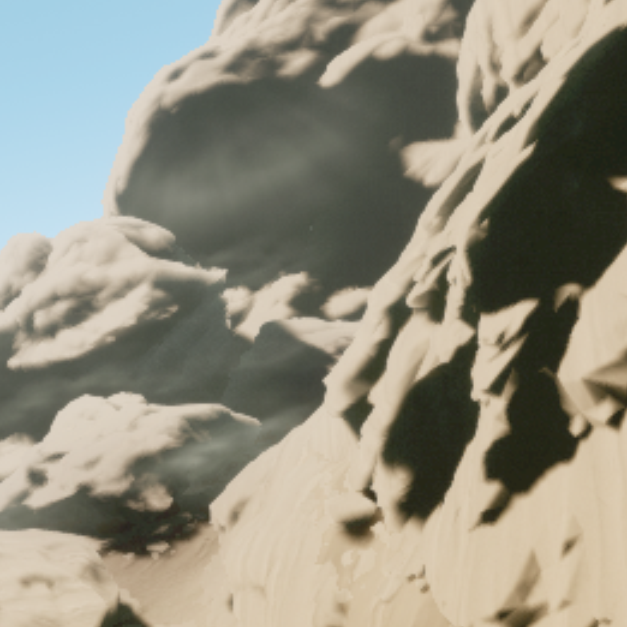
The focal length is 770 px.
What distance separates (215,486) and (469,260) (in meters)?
33.7

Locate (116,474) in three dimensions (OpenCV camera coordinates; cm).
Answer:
(-1174, 964, 4396)

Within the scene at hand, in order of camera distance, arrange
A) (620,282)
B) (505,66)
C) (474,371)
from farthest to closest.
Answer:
(505,66) > (474,371) > (620,282)

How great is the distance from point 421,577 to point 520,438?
483 centimetres

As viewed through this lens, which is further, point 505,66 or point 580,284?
point 505,66

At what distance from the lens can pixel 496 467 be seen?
1877 centimetres

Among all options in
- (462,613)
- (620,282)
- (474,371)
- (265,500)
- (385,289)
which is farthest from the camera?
(265,500)

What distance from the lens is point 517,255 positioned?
18365 mm

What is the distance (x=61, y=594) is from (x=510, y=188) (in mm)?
21177

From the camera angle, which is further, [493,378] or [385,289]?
[385,289]

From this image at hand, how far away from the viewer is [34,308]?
7535cm

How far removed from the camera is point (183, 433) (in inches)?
1897

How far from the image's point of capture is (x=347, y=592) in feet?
73.9

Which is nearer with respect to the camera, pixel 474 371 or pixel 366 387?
pixel 474 371

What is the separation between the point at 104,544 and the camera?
4120cm

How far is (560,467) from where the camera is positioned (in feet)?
57.4

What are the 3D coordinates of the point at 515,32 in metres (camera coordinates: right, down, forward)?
(8.70, -12.55, 41.46)

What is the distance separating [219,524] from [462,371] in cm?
1798

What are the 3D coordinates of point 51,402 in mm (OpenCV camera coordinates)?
(-26057, 8793, 72986)

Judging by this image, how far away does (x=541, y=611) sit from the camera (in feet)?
53.8

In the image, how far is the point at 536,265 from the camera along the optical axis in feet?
58.8

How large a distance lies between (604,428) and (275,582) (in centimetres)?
1290

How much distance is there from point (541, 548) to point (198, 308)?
6153 cm
